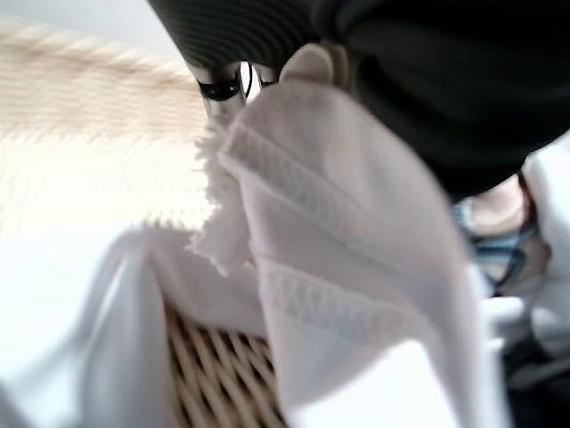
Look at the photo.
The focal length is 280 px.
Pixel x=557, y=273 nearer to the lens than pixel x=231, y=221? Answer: No
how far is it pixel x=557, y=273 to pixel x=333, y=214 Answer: 6 inches
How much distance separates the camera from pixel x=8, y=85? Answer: 6 inches
